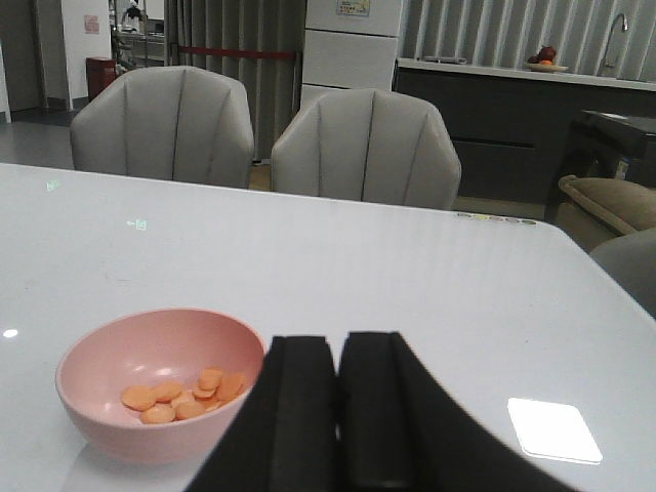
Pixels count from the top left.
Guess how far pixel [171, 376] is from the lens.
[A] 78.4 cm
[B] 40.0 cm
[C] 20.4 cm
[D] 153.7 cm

[B] 40.0 cm

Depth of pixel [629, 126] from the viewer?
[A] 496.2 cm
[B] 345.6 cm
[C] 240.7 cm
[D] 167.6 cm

[D] 167.6 cm

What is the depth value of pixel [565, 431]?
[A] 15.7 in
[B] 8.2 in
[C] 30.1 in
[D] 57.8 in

[A] 15.7 in

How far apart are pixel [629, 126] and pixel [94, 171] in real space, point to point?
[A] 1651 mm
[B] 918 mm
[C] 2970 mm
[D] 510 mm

[A] 1651 mm

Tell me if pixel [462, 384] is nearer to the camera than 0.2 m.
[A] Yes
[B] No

[B] No

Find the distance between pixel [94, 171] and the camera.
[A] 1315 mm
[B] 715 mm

[A] 1315 mm

